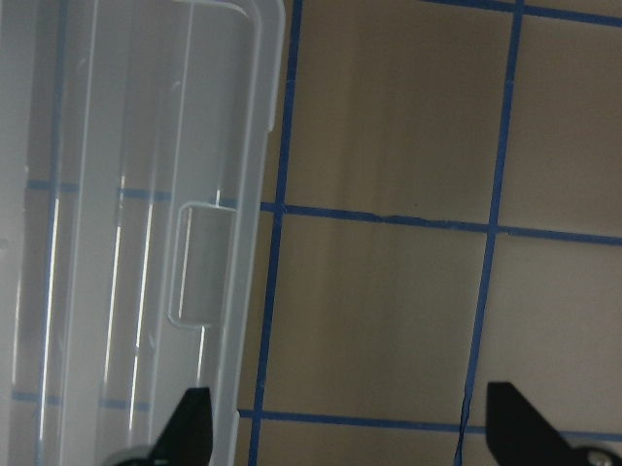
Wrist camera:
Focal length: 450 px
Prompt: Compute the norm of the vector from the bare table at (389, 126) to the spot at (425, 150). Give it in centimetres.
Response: about 5 cm

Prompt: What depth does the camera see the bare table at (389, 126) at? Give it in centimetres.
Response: about 49 cm

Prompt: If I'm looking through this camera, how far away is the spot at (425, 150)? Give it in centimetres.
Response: about 49 cm

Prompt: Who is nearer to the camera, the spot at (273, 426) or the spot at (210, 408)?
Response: the spot at (210, 408)

